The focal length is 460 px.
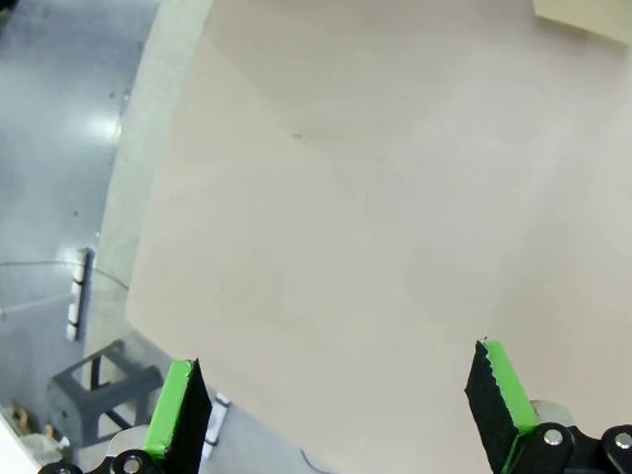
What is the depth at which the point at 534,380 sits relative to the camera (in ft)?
1.232

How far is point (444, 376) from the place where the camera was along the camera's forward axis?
1.359ft

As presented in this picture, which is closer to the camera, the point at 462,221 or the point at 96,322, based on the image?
the point at 462,221

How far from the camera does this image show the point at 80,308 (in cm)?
211.6

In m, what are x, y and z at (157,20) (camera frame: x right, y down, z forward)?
(-0.657, -0.902, 1.700)

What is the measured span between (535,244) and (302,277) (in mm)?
231

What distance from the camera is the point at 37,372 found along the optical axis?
96.78 inches

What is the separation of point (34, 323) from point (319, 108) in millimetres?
2644

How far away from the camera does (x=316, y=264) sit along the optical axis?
1.516ft

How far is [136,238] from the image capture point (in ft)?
6.138

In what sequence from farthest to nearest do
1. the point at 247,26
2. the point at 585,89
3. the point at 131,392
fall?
the point at 131,392
the point at 247,26
the point at 585,89

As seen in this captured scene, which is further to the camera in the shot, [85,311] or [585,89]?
[85,311]

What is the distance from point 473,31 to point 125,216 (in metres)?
1.806

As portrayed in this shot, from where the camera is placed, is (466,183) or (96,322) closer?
(466,183)

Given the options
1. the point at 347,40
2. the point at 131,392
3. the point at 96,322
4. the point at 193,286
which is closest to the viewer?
the point at 347,40

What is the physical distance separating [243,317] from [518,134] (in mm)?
344

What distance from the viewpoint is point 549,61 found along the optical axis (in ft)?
1.117

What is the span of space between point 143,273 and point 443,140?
0.411 metres

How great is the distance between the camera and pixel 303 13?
43.7 cm

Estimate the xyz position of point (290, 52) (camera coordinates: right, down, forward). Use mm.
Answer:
(-26, -189, 449)

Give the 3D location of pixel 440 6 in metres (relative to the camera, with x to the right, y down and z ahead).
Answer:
(0.114, -0.211, 0.376)

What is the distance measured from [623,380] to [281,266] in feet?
1.175

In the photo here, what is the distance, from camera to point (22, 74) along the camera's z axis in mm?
2200
